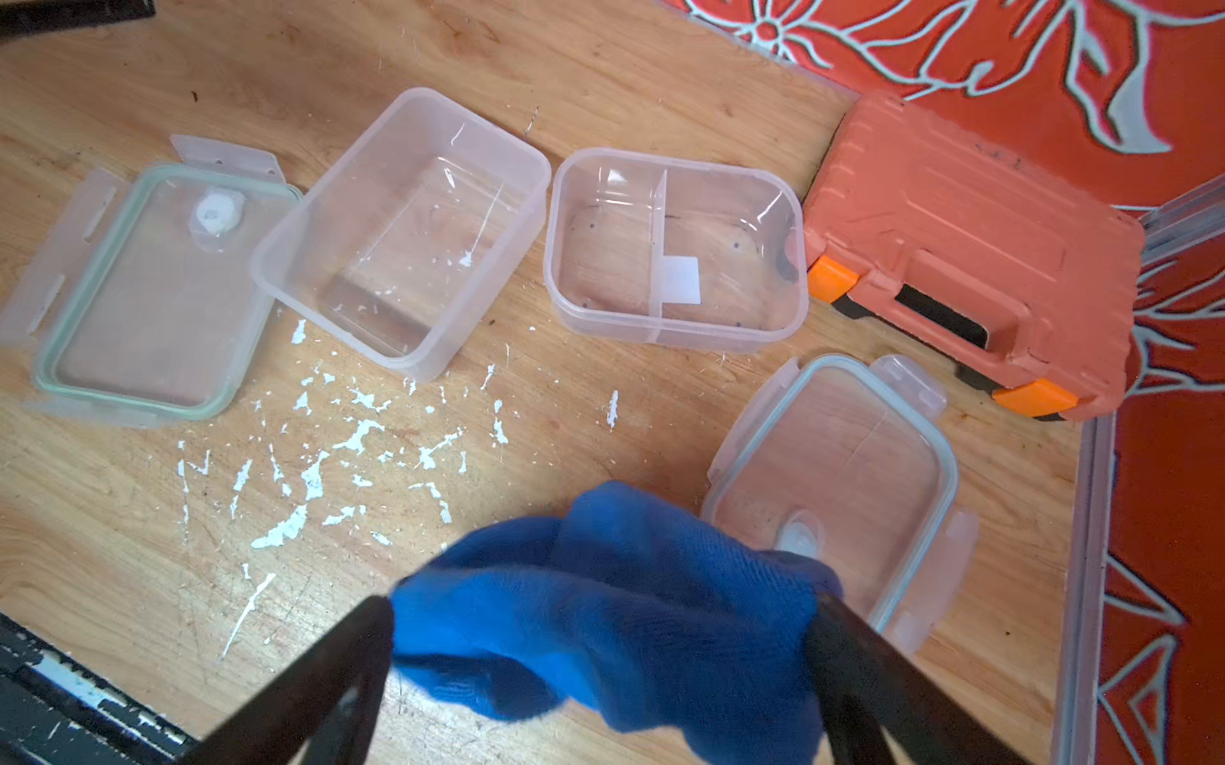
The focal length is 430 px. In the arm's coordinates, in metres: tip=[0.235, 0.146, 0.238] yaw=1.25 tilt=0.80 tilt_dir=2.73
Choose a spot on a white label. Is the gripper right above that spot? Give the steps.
White label: pixel (683, 279)
Where the gripper would land: (573, 558)
Error right in the image: about 0.093 m
Error up in the image: about 0.217 m
Image right, in the arm's axes = (cos(yaw), sin(yaw)) = (cos(1.25), sin(1.25)) = (0.315, 0.949)
Image up, in the arm's axes = (-sin(yaw), cos(yaw)) = (-0.949, 0.315)
Move = error right * image right + error up * image up = 0.093 * (0.315, 0.949) + 0.217 * (-0.949, 0.315) = (-0.177, 0.157) m
Target = tip + move = (0.235, 0.146) + (-0.177, 0.157) = (0.058, 0.303) m
Distance to move = sqrt((-0.177)^2 + 0.157^2) = 0.237 m
Lined up (within 0.02 m)? 0.237 >= 0.02, so no
